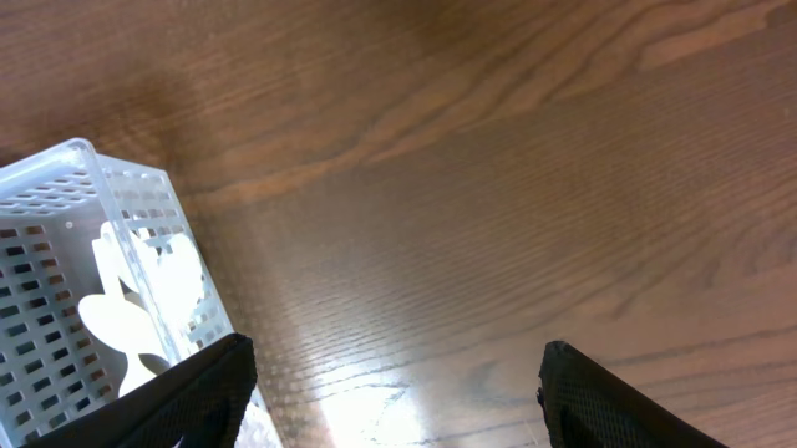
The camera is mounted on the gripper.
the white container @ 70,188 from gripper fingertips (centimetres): 30
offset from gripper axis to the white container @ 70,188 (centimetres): 23 to the left, 2 down
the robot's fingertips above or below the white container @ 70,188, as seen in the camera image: below
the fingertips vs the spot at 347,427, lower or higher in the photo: higher
